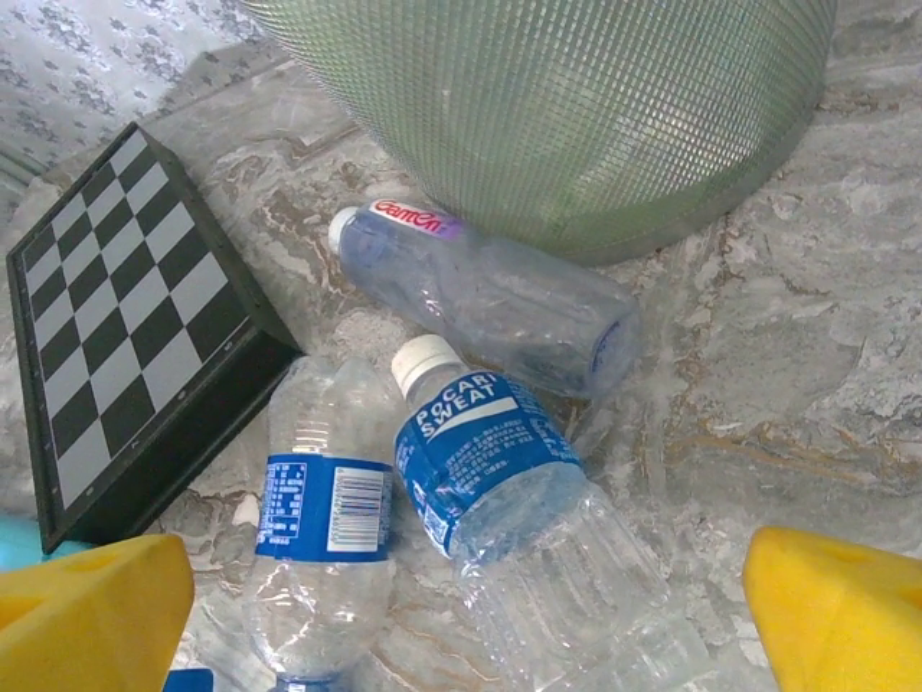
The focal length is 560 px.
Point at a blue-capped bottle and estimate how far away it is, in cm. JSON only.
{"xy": [321, 573], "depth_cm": 22.5}
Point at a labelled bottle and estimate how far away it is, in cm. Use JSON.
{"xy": [542, 317], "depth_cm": 23.0}
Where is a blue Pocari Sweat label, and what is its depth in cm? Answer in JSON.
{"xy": [484, 431], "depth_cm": 20.1}
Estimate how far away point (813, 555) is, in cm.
7.8
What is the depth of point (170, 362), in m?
0.339
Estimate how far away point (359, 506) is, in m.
0.237
